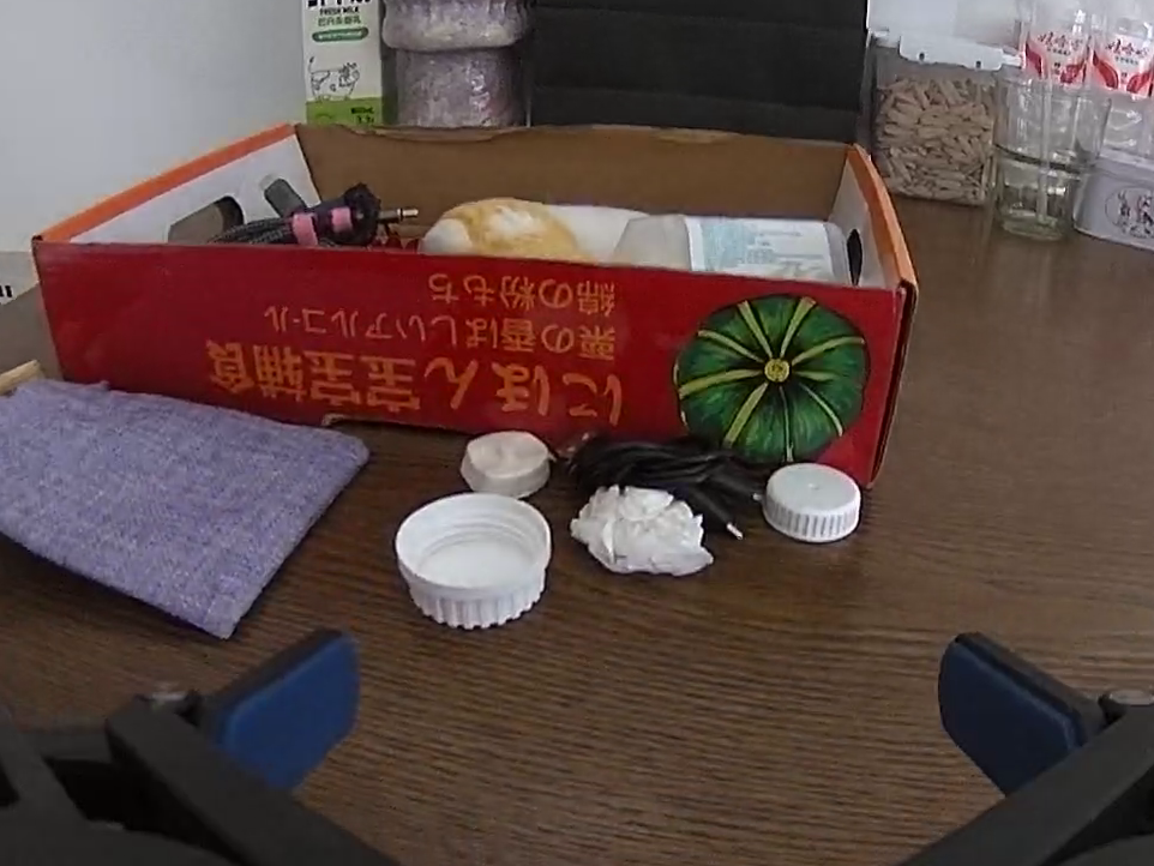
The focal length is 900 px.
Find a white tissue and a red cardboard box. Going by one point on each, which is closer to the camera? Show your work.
White tissue: pixel (633, 533), depth: about 24.1 cm
Red cardboard box: pixel (786, 370), depth: about 26.6 cm
Compare the depths: 24.1 < 26.6
Answer: white tissue
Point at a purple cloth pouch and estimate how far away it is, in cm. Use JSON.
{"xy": [180, 505], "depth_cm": 23.7}
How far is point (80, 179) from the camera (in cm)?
91.1
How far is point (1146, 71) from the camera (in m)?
0.605
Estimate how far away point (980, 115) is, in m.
0.604
